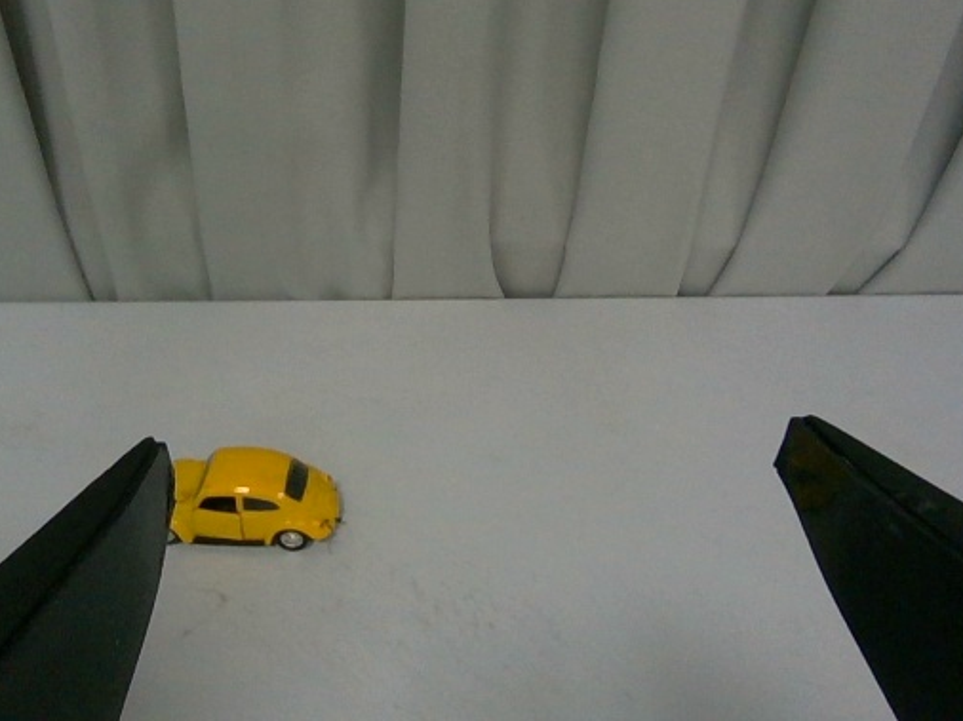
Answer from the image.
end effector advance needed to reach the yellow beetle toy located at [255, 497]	0.198 meters
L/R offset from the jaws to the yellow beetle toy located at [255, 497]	0.073 meters to the left
